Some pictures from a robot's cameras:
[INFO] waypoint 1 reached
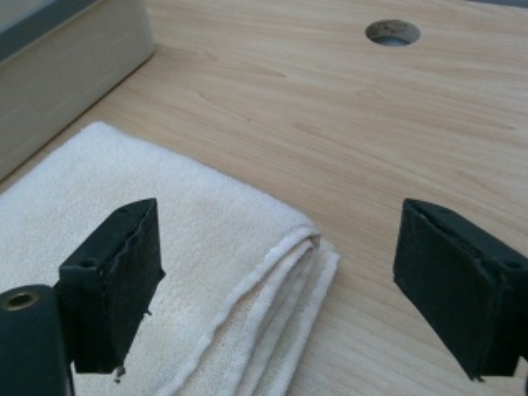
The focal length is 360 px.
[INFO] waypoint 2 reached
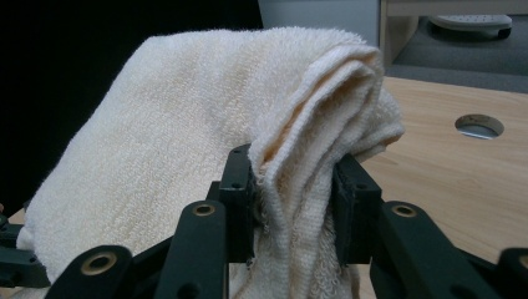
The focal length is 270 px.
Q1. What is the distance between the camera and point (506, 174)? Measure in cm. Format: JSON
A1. {"answer_cm": 28.5}

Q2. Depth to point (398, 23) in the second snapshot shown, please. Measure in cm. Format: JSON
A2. {"answer_cm": 140.5}

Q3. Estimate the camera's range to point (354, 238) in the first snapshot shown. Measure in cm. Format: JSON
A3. {"answer_cm": 20.8}

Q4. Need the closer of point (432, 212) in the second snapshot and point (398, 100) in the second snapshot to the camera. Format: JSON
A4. {"answer": "point (432, 212) in the second snapshot"}

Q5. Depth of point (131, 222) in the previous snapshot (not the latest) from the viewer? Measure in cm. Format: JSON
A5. {"answer_cm": 8.1}

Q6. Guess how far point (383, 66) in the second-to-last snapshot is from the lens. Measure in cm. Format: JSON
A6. {"answer_cm": 30.9}

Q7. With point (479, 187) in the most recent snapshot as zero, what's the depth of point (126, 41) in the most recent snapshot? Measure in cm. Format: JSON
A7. {"answer_cm": 64.9}

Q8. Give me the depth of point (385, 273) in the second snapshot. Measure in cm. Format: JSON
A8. {"answer_cm": 6.8}

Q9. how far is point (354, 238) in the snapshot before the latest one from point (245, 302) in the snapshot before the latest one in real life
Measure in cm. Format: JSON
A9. {"answer_cm": 9.1}

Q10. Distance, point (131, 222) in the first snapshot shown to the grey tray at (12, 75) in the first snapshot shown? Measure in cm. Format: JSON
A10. {"answer_cm": 21.6}

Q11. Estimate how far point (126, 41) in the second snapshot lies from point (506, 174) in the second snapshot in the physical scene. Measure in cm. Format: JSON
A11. {"answer_cm": 105.6}

